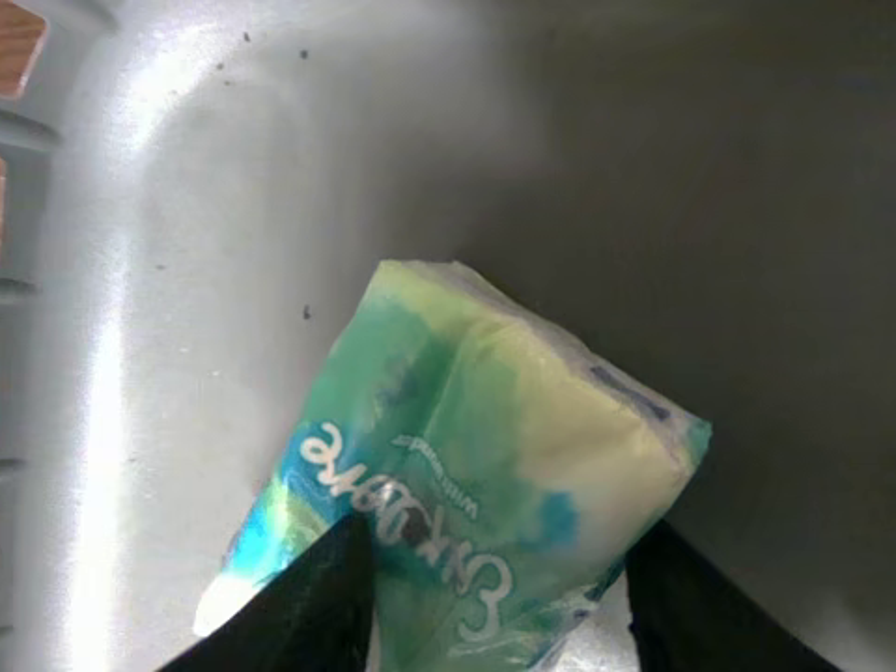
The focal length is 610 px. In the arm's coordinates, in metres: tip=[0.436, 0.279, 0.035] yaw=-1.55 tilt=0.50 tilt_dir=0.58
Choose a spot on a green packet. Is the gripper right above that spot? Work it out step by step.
Green packet: pixel (491, 448)
Going straight down, the gripper lands at: (488, 551)
Error right in the image ≈ 0.005 m
Error up in the image ≈ 0.021 m
Image right, in the arm's axes = (cos(yaw), sin(yaw)) = (cos(-1.55), sin(-1.55)) = (0.021, -1.000)
Image up, in the arm's axes = (-sin(yaw), cos(yaw)) = (1.000, 0.021)
Move = error right * image right + error up * image up = 0.005 * (0.021, -1.000) + 0.021 * (1.000, 0.021) = (0.021, -0.005) m
New position = tip + move = (0.436, 0.279) + (0.021, -0.005) = (0.457, 0.274) m
Distance to move = sqrt(0.021^2 + (-0.005)^2) = 0.022 m
Lined up (within 0.02 m)? 0.022 >= 0.02, so no
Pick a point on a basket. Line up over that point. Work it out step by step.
Basket: pixel (174, 223)
Going straight down, the gripper lands at: (488, 551)
Error right in the image ≈ -0.066 m
Error up in the image ≈ 0.054 m
Image right, in the arm's axes = (cos(yaw), sin(yaw)) = (cos(-1.55), sin(-1.55)) = (0.021, -1.000)
Image up, in the arm's axes = (-sin(yaw), cos(yaw)) = (1.000, 0.021)
Move = error right * image right + error up * image up = -0.066 * (0.021, -1.000) + 0.054 * (1.000, 0.021) = (0.053, 0.067) m
New position = tip + move = (0.436, 0.279) + (0.053, 0.067) = (0.489, 0.346) m
Distance to move = sqrt(0.053^2 + 0.067^2) = 0.085 m
Already lined up (within 0.02 m)? 0.085 >= 0.02, so no
